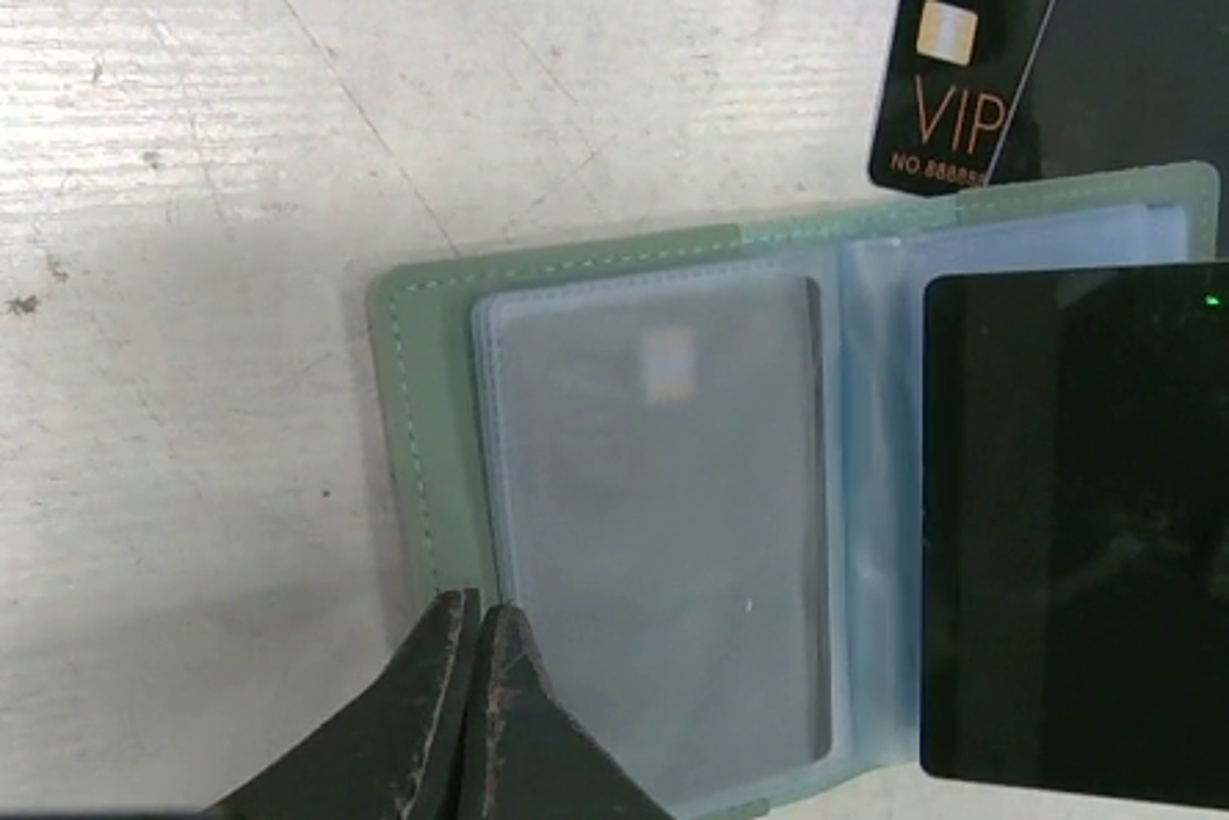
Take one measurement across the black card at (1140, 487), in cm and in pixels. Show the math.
Real size ≈ 8.0 cm
Edges: (1140, 269), (1140, 796)
Size in the image = 796 - 269 = 527 px
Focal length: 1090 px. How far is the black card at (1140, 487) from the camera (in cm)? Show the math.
Distance = focal length · real size / size in the image = 1090 · 8.0 / 527 = 16.5 cm
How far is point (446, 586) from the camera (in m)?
0.170
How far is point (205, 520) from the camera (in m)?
0.157
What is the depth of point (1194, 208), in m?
0.200
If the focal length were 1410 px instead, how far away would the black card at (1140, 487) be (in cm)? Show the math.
Distance = focal length · real size / size in the image = 1410 · 8.0 / 527 = 21.4 cm
